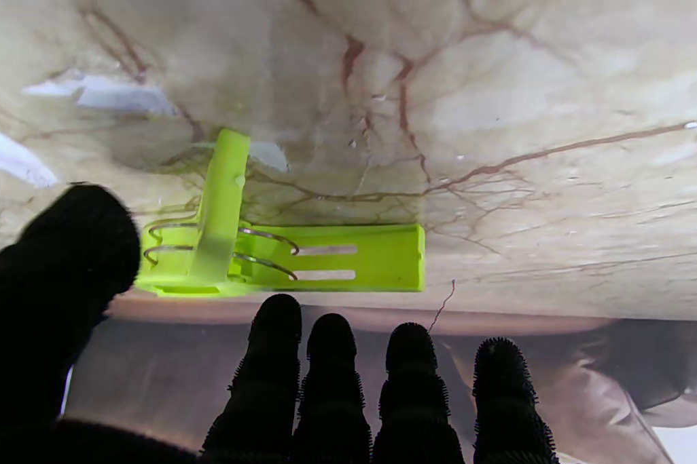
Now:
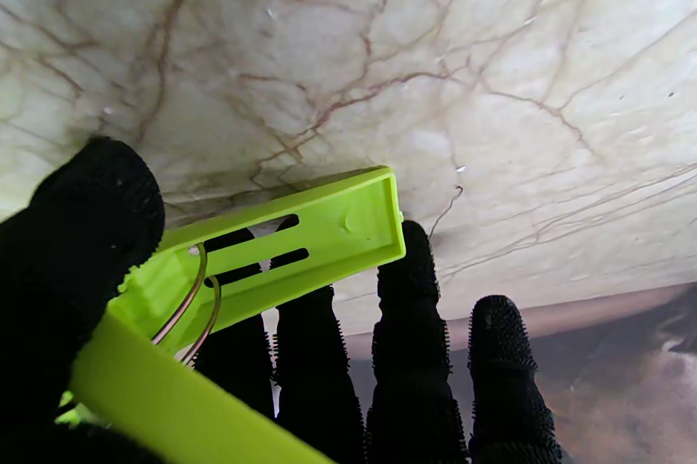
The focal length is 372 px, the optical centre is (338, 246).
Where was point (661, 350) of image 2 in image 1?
[575, 365]
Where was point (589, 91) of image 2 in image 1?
[490, 239]
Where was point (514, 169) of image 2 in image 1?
[455, 254]
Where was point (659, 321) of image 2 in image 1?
[581, 343]
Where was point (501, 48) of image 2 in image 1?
[441, 224]
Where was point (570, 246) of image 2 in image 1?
[504, 286]
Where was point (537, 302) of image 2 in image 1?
[489, 310]
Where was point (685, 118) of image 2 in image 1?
[551, 252]
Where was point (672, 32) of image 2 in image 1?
[526, 230]
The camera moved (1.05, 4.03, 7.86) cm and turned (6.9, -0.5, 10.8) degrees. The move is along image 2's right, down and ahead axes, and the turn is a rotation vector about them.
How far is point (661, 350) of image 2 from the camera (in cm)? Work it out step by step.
Same point in image 1: (575, 365)
Lens distortion: small
Without the rotation = (575, 365) rotated by (-6.9, 0.5, -10.8) degrees = (612, 367)
Disparity in x = 612 - 661 = -49 px
Pixels from centre = 612 - 338 = 274 px
Depth = (focal length * move right - pixels from centre * move ahead) / disparity = (372 * 1.05 - 274 * 7.86) / (-49) = (390.6 - 2153.64) / (-49) = -1763.04 / (-49) = 36.0 cm
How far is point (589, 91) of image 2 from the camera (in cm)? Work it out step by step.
Same point in image 1: (490, 239)
Lens distortion: small
Without the rotation = (490, 239) rotated by (-6.9, 0.5, -10.8) degrees = (494, 255)
Disparity in y = 255 - 91 = 164 px
Pixels from centre = 255 - 246 = 9 px
Depth = (focal length * move down - pixels from centre * move ahead) / disparity = (372 * 4.03 - 9 * 7.86) / 164 = (1499.16 - 70.74) / 164 = 1428.42 / 164 = 8.7 cm
